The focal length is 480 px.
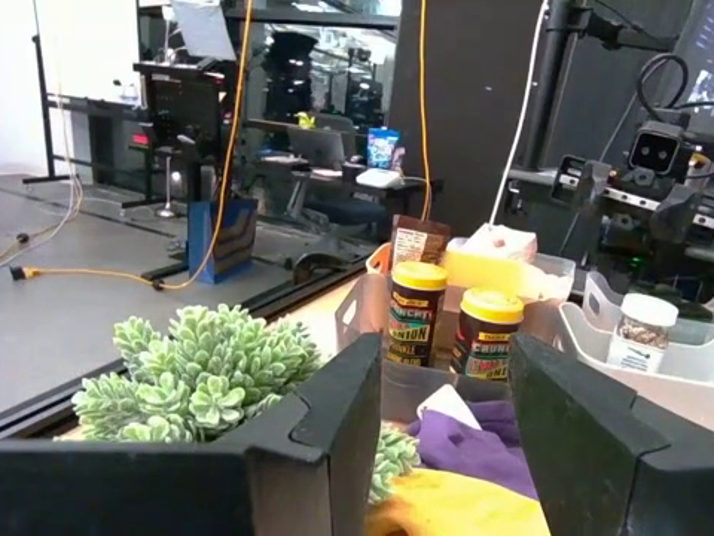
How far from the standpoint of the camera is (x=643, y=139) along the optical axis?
523mm

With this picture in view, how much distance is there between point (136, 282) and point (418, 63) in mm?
2041

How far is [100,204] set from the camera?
4169 mm

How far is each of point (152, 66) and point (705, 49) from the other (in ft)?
7.70

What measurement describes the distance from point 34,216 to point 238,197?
1832 millimetres

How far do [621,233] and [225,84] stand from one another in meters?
2.12

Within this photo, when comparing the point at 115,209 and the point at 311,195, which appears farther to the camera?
the point at 115,209

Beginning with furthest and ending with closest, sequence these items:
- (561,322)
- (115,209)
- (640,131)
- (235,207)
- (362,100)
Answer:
(115,209) → (362,100) → (235,207) → (640,131) → (561,322)

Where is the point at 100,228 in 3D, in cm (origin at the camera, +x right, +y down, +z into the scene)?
(-187.2, -28.8, 364.9)

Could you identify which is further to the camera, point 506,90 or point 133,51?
point 133,51

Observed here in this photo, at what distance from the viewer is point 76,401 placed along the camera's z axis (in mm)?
192

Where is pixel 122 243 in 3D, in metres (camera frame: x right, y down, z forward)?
(-1.608, -0.168, 3.427)

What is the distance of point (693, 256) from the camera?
2.906 ft

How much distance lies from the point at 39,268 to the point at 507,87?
2.80 meters

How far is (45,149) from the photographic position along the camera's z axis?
4374 mm

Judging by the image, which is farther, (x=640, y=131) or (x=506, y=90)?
(x=506, y=90)

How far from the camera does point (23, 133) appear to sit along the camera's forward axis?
13.848ft

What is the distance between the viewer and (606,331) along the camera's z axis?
0.49 metres

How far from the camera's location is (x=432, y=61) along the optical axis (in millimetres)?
2617

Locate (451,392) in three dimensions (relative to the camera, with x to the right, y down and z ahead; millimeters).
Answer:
(76, 99, 378)

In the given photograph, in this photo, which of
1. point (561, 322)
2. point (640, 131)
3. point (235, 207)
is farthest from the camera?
point (235, 207)

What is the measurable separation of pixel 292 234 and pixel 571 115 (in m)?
2.59

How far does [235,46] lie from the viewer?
12.269 feet
